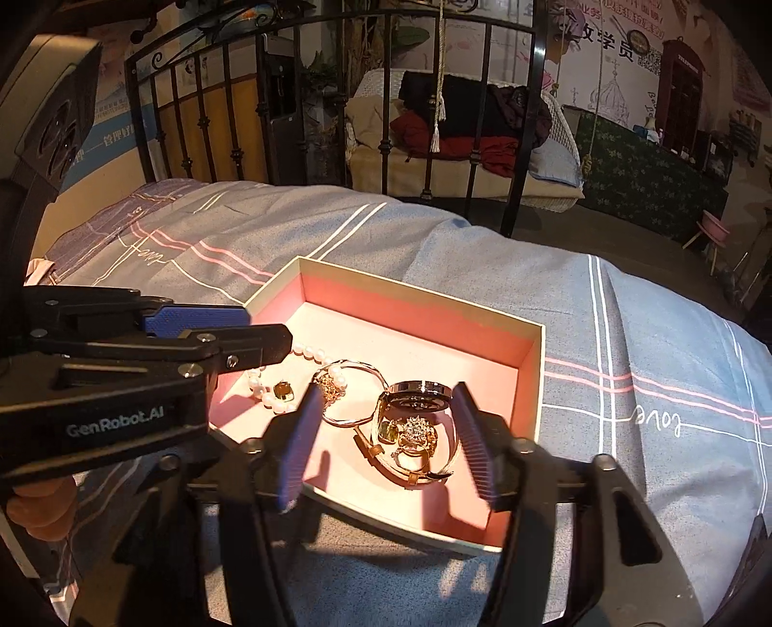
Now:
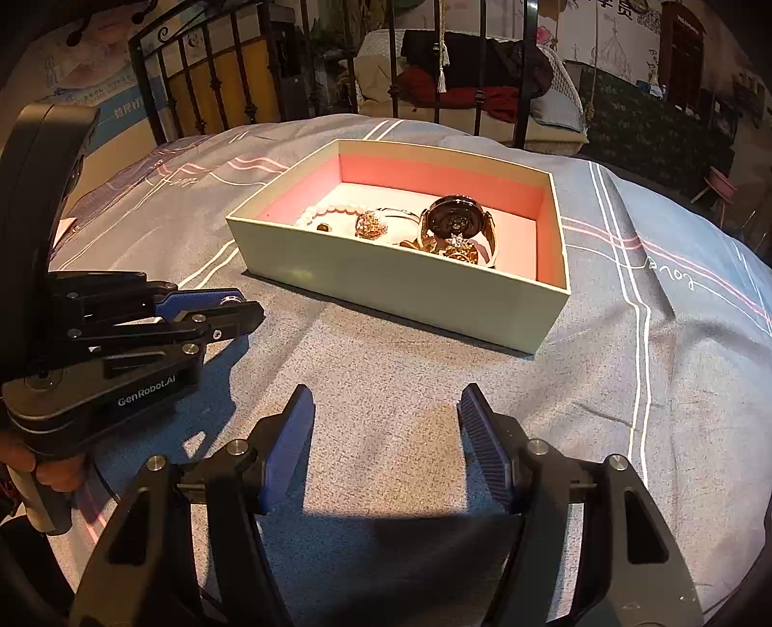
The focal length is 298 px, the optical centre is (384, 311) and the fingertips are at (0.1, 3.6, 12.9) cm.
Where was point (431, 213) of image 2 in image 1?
[390, 396]
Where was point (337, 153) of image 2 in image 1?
[299, 272]
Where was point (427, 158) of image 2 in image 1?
[401, 294]
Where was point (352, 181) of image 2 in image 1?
[316, 302]
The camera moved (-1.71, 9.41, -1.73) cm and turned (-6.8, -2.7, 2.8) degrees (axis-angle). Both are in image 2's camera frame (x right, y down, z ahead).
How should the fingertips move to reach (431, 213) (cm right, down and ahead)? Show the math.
In image 1: (390, 396)
Lens distortion: small
Corrected for the turn = (390, 396) rotated by (6.8, 2.7, -2.8) degrees = (407, 358)
Shift in y = 358 - 213 = 145 px
Pixels from centre = 358 - 311 = 47 px
Depth = (focal length × move down - pixels from centre × move ahead) / shift = (298 × 9.41 - 47 × (-1.73)) / 145 = (2804.18 - (-81.31)) / 145 = 2885.49 / 145 = 19.9 cm
Right of the camera ≈ 3.3 cm
Down from the camera ≈ -6.9 cm
From the fingertips = (right, down, depth) - fingertips = (3.3, -6.9, 19.9) - (0.1, 3.6, 12.9) = (3.2, -10.5, 7.0) cm
Between the fingers? no
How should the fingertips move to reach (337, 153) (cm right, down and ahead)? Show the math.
In image 1: (299, 272)
Lens distortion: too large to triangulate
Estimated depth ≈ 25.5 cm
Right of the camera ≈ -4.5 cm
Down from the camera ≈ -15.3 cm
From the fingertips = (right, down, depth) - fingertips = (-4.5, -15.3, 25.5) - (0.1, 3.6, 12.9) = (-4.6, -18.9, 12.6) cm
Between the fingers? no
